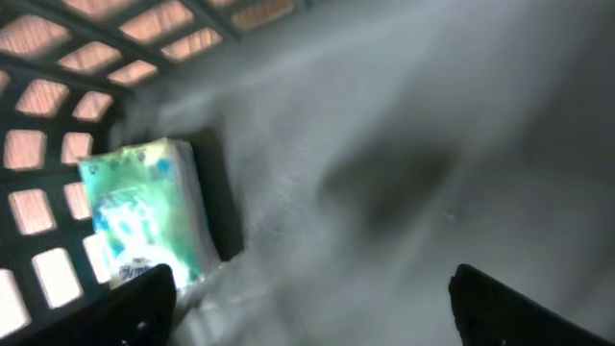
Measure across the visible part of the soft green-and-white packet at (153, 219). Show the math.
Real size ≈ 5.2 cm
Endpoints: (95, 235), (203, 206)
Apparent size = √((203 − 95)² + (235 − 206)²) = 112 px
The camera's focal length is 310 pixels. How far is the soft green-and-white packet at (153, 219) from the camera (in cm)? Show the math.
Distance = focal length × real size ÷ apparent size = 310 × 5.2 ÷ 112 = 14.4 cm
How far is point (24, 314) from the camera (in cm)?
12.7
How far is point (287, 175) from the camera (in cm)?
16.1
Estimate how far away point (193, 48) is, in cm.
15.0
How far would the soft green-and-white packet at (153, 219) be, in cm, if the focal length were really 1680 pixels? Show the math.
Distance = focal length × real size ÷ apparent size = 1680 × 5.2 ÷ 112 = 78.0 cm
